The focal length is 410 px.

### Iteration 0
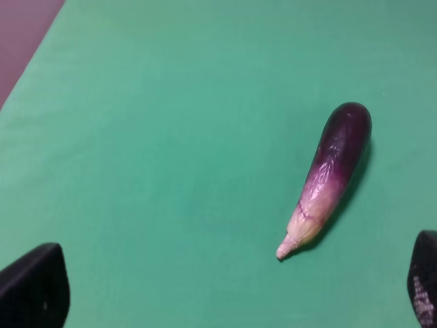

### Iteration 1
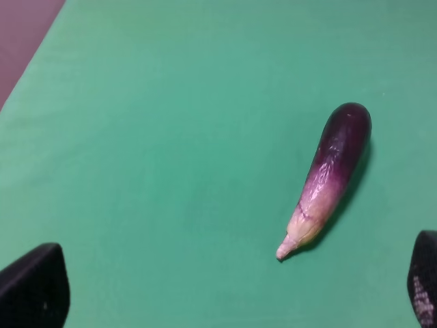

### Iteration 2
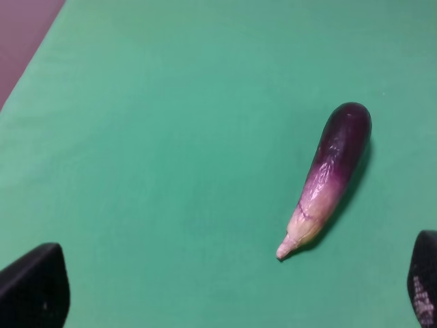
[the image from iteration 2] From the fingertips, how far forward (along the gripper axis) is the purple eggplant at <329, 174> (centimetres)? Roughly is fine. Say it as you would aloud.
twenty-two centimetres
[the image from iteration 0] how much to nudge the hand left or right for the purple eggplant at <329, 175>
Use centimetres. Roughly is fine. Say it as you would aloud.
right: nine centimetres
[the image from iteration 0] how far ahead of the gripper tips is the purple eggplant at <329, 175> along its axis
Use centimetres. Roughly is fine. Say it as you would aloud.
twenty-two centimetres
